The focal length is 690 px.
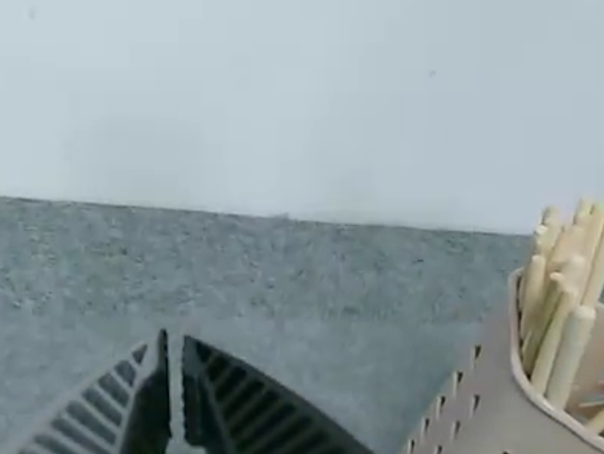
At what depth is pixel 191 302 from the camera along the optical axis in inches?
16.88

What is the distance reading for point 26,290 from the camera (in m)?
0.393

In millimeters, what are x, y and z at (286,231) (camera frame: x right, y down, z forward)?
(-12, 3, 521)

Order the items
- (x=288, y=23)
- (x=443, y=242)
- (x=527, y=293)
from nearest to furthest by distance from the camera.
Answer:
(x=527, y=293) < (x=288, y=23) < (x=443, y=242)

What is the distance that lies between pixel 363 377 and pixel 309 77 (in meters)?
0.198

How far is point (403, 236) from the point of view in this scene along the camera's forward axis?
565 mm

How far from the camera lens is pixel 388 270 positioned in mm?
524

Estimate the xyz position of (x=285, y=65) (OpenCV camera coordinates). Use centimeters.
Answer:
(-1.1, -10.5, 45.7)

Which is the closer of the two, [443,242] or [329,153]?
[329,153]

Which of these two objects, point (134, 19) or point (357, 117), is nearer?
point (134, 19)

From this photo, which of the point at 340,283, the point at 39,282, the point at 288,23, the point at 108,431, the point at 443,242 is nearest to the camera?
the point at 108,431

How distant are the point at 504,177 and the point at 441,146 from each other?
0.239ft

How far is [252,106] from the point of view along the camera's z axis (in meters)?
0.469

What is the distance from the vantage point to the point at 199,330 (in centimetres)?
41.3

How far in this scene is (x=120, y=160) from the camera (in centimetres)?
46.5

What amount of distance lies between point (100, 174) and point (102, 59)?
3.34 inches

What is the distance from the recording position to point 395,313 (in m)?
0.486

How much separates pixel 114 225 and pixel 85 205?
2.8cm

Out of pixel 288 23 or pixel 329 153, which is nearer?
pixel 288 23

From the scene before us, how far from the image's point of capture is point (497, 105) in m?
0.531

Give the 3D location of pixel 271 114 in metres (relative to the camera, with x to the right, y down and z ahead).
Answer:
(-0.021, -0.077, 0.477)

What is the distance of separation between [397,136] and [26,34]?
267 millimetres

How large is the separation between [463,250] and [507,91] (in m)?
0.129
